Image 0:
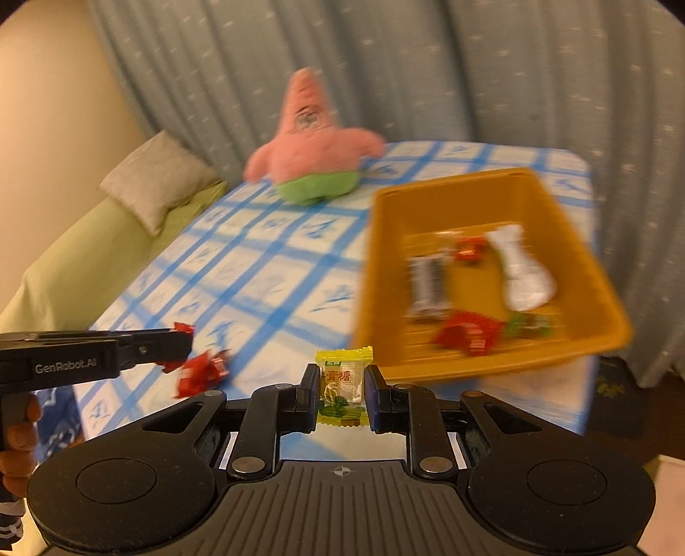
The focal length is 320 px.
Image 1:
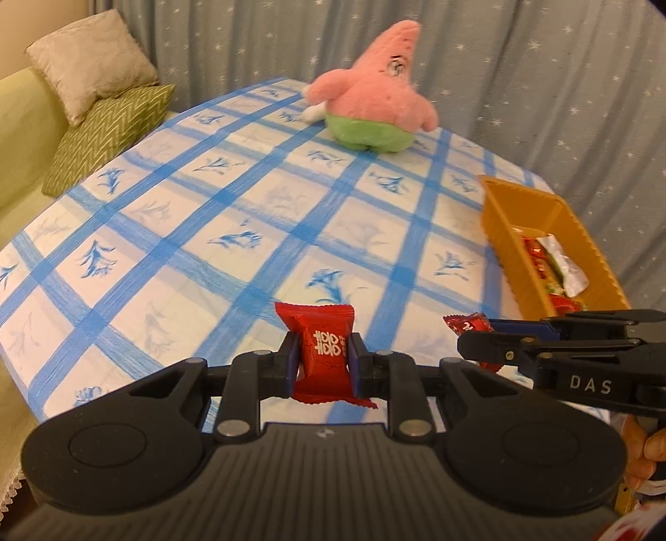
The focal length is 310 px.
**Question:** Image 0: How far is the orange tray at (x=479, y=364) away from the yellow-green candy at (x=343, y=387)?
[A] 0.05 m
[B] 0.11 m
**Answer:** [B] 0.11 m

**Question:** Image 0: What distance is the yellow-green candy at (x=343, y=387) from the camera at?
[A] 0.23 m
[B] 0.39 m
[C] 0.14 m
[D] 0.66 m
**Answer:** [C] 0.14 m

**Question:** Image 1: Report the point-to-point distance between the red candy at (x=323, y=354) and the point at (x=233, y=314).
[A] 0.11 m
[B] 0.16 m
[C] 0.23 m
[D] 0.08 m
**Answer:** [B] 0.16 m

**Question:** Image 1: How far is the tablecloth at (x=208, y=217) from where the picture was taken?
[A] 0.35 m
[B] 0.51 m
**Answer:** [A] 0.35 m

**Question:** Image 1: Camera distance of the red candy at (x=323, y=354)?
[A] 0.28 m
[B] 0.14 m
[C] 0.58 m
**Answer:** [B] 0.14 m

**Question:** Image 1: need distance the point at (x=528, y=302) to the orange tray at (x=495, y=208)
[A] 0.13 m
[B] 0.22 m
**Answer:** [A] 0.13 m

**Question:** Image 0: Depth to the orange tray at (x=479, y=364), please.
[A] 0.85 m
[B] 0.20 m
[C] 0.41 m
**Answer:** [B] 0.20 m

